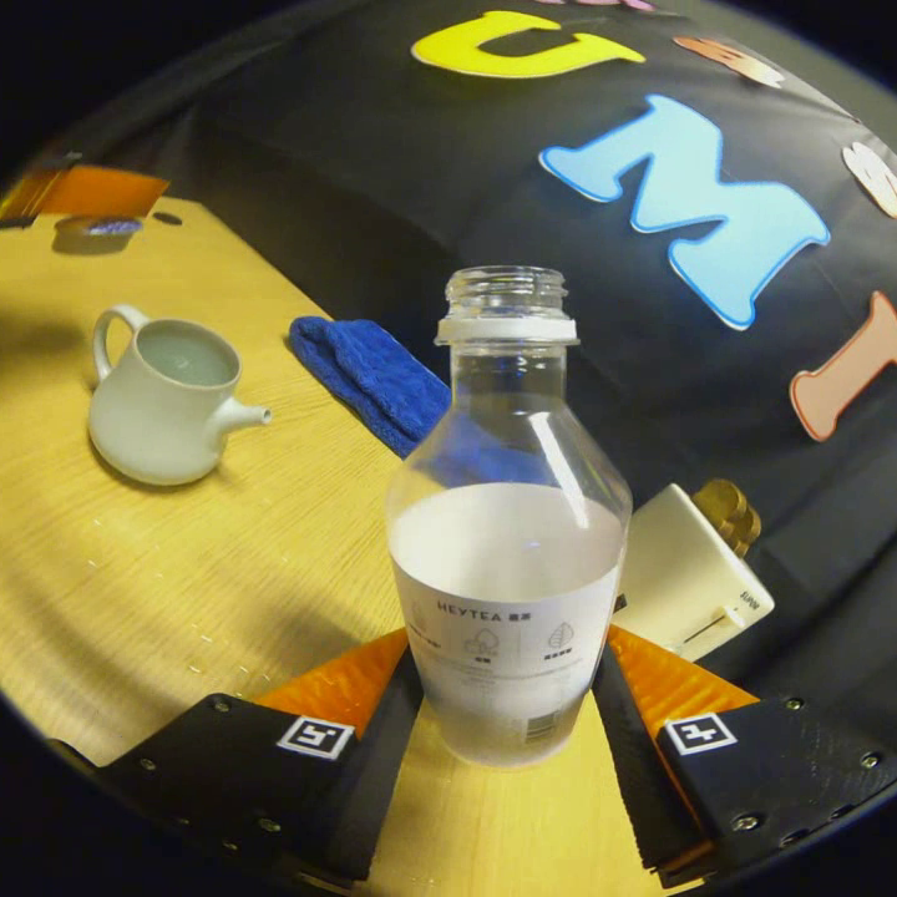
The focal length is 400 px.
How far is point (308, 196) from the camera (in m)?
0.366
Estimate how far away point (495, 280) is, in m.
0.075
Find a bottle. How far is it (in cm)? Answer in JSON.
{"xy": [508, 506], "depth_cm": 7.6}
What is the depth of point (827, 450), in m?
0.471
